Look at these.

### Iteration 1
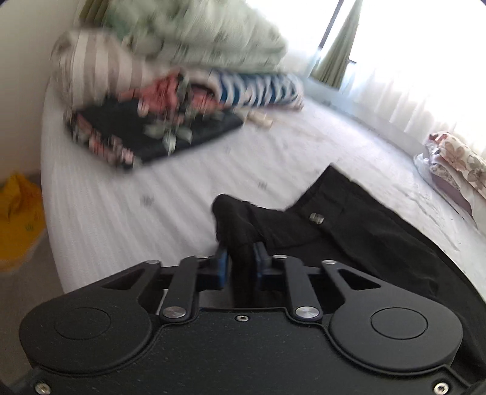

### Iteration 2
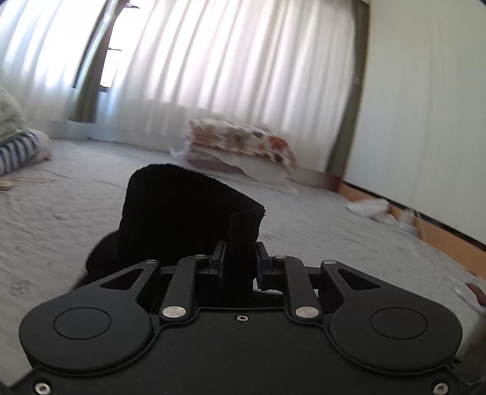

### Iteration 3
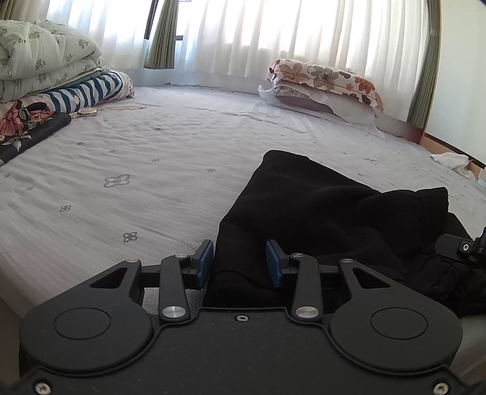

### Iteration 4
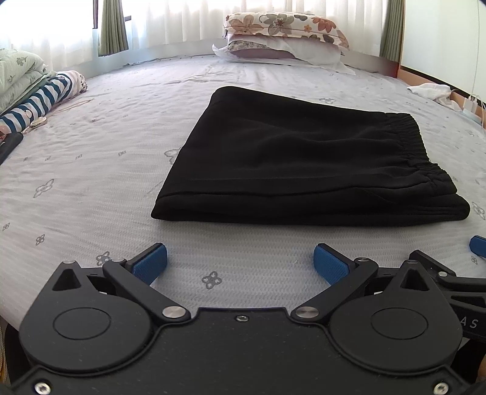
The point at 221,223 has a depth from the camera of 17.5cm.
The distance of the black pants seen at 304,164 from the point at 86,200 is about 22.2cm.
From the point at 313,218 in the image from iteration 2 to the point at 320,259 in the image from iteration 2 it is 39.3cm.
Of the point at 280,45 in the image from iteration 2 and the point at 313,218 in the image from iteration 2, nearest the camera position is the point at 313,218 in the image from iteration 2.
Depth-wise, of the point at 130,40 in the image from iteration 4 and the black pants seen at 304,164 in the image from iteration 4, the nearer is the black pants seen at 304,164 in the image from iteration 4.
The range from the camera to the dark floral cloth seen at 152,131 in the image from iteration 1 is 28.5cm.
